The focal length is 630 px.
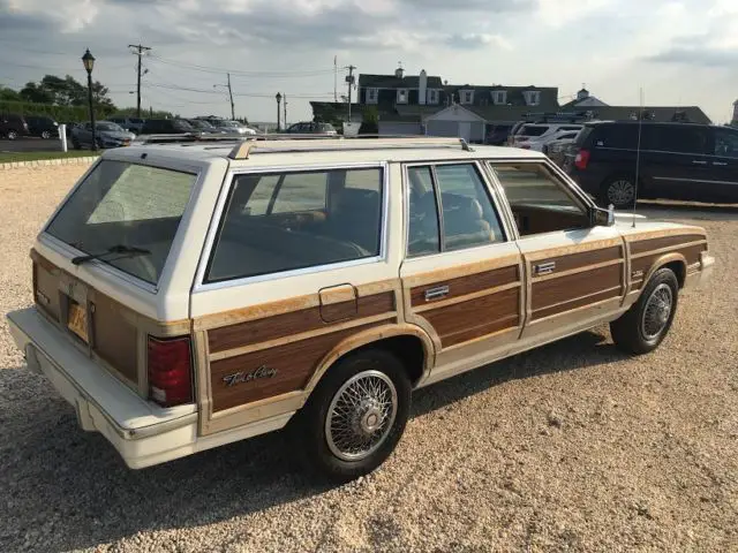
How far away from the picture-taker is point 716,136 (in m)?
12.5

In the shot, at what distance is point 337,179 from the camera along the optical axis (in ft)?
10.9

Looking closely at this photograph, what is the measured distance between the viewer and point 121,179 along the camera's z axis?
135 inches

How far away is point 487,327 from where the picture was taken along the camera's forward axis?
12.1 ft

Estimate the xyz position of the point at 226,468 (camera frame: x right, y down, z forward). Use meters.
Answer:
(-0.77, 1.03, 3.38)

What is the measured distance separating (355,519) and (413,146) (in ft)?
6.72

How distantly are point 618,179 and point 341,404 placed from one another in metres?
11.4

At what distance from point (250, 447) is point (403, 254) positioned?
1.42 meters

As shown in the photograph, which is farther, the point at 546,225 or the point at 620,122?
the point at 620,122

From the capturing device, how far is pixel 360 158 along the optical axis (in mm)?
3279

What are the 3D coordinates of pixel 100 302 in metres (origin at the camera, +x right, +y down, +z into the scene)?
(-1.21, 0.12, 2.84)

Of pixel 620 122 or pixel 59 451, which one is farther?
pixel 620 122

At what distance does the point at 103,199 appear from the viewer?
139 inches

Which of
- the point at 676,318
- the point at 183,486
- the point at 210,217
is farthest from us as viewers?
the point at 676,318

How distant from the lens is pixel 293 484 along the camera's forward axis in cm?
323

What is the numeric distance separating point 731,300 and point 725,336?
1341 mm

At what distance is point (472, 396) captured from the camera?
427 centimetres

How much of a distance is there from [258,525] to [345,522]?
0.40m

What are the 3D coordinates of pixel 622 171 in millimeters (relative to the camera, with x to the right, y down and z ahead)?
(5166, -2153, 12812)

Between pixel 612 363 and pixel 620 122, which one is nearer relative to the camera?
pixel 612 363

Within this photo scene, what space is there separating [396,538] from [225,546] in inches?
29.7

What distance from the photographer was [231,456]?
3486 millimetres

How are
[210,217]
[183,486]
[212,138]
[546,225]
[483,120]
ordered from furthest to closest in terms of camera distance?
[483,120] → [546,225] → [212,138] → [183,486] → [210,217]
